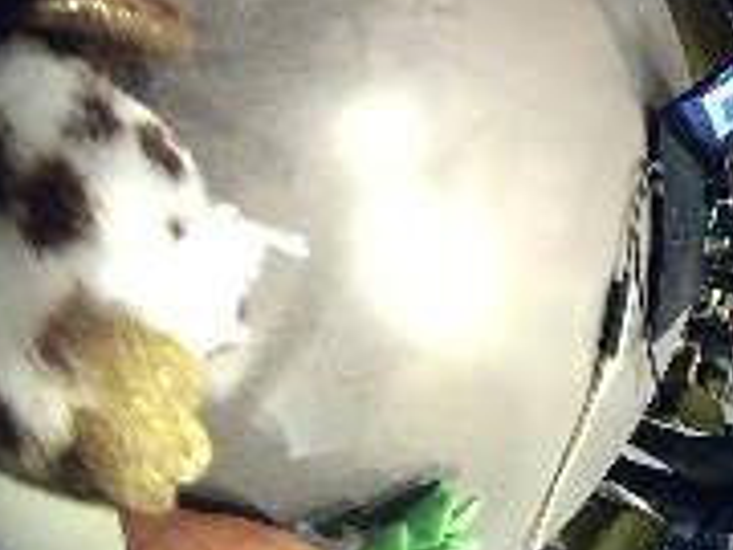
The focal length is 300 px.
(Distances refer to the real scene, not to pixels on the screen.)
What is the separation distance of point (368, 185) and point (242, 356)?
0.074 meters

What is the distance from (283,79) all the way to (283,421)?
12.1 cm

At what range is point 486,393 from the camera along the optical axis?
15.3 cm

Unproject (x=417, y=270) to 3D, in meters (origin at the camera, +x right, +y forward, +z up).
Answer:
(0.020, 0.123, 0.001)

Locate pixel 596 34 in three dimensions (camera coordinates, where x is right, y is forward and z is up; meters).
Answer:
(0.198, 0.160, 0.198)

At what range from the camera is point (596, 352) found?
0.665 ft

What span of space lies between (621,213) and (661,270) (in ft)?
0.343

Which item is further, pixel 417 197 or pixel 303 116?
pixel 417 197

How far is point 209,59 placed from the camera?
7.9 centimetres

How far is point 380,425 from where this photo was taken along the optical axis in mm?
129

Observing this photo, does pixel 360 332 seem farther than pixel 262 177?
Yes

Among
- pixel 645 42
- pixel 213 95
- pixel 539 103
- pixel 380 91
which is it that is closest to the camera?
pixel 213 95

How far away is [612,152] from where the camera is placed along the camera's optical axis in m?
0.181

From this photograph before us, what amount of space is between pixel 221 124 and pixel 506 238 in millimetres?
133

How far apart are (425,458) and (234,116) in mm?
166

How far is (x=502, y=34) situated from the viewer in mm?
121

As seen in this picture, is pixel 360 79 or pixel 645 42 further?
pixel 645 42

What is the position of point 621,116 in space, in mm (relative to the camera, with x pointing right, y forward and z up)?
(224, 185, 128)

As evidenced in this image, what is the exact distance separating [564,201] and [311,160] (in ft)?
0.496

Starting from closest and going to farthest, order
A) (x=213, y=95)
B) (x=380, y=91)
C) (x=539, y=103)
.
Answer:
(x=213, y=95) → (x=380, y=91) → (x=539, y=103)

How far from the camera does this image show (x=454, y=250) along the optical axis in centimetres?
12.9

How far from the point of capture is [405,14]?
9.9cm

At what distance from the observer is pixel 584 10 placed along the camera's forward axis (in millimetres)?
150
